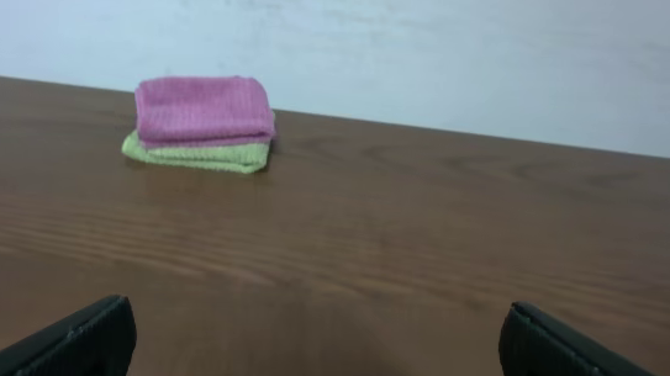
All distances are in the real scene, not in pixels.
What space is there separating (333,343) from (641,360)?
240 mm

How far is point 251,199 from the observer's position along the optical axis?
1.404ft

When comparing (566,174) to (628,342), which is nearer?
(628,342)

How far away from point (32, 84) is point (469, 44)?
0.677 metres

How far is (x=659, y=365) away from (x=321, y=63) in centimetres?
52.5

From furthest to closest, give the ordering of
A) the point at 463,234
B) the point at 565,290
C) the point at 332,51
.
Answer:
the point at 332,51, the point at 463,234, the point at 565,290

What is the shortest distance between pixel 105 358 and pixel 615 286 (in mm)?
440

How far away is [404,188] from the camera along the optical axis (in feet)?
1.581

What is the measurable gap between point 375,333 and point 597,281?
0.768ft

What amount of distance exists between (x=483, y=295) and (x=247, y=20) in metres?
0.496

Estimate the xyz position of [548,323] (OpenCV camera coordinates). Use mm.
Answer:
(43, 27, 83)

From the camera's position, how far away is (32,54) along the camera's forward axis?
608mm

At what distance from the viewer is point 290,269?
35.3cm

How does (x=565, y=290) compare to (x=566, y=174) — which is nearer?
(x=565, y=290)

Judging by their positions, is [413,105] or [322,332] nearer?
[322,332]

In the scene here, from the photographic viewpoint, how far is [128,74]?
0.633m

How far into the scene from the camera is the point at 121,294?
0.307m

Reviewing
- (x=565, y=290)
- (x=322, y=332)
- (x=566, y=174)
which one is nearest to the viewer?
(x=322, y=332)

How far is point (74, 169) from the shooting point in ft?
1.405

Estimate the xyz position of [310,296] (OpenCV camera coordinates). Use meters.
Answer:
(-0.021, 0.089, 0.331)

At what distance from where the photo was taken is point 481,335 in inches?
12.67

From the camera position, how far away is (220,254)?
355mm

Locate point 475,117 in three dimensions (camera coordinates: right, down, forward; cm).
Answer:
(22.4, -11.3, 65.0)
